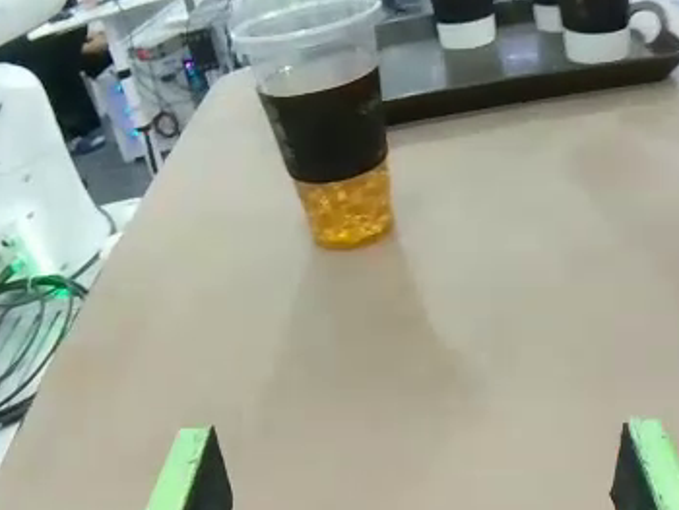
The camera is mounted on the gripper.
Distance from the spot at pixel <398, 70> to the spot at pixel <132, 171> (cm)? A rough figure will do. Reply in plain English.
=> Straight line: 259 centimetres.
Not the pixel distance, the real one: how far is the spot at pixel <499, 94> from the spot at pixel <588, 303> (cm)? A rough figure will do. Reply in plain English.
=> About 30 centimetres, straight-line.
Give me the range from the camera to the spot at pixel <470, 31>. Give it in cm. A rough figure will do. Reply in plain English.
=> It's 74 centimetres away.
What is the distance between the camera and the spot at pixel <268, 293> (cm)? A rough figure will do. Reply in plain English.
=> It's about 43 centimetres away.
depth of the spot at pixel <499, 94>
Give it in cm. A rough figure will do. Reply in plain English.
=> 59 centimetres, roughly.
